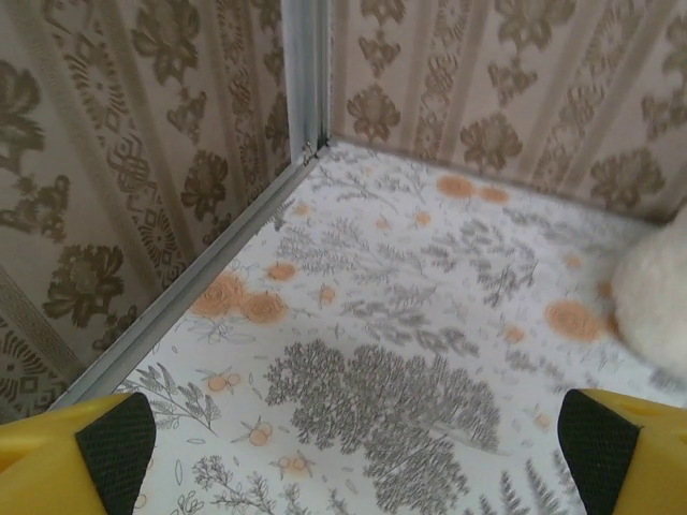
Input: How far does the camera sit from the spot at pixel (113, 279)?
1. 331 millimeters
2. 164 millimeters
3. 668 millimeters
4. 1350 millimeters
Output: 1
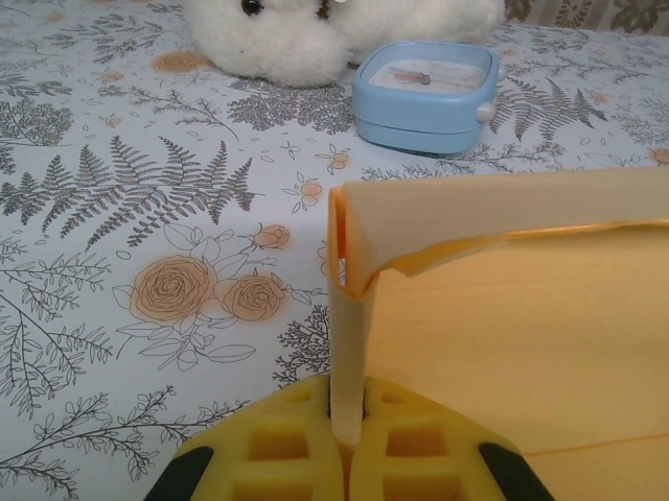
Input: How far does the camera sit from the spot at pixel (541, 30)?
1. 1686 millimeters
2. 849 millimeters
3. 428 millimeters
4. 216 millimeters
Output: 3
